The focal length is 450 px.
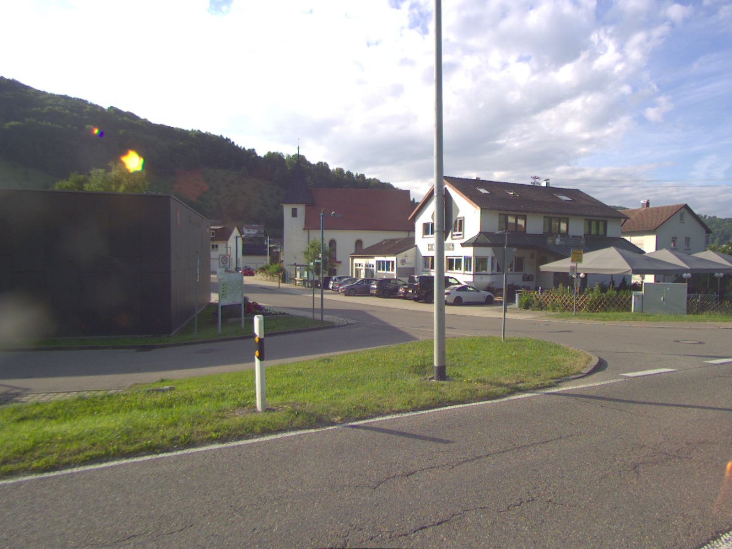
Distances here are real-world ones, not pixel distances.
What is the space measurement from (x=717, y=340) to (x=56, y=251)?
22858 millimetres

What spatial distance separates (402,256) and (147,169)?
1386 inches

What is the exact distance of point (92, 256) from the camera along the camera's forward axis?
18.3 m

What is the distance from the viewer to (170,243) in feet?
64.6

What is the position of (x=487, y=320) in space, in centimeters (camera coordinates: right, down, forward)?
(517, 187, 1903)

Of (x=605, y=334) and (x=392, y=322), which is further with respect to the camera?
(x=392, y=322)

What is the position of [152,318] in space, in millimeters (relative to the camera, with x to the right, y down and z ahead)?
(-8921, 1768, 18845)

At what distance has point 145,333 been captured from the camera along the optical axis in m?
18.7

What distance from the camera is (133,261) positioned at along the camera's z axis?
18.6 metres

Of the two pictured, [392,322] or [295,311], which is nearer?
[392,322]

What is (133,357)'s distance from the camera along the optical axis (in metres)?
13.5

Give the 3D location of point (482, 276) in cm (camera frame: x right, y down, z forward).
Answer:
(889, 11, 3424)

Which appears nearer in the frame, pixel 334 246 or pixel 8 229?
pixel 8 229

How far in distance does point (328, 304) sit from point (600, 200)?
97.9ft

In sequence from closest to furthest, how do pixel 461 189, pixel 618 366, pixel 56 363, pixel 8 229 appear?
pixel 618 366
pixel 56 363
pixel 8 229
pixel 461 189

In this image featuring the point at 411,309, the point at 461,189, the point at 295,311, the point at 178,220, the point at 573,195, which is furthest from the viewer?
the point at 573,195

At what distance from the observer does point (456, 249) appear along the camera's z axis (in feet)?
124

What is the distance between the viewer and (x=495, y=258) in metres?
12.1

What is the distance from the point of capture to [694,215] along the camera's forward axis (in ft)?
162

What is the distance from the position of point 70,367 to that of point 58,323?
7266 mm

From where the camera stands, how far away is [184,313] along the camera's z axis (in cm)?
2292

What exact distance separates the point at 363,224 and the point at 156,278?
163ft

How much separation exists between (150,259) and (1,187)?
5.88 meters
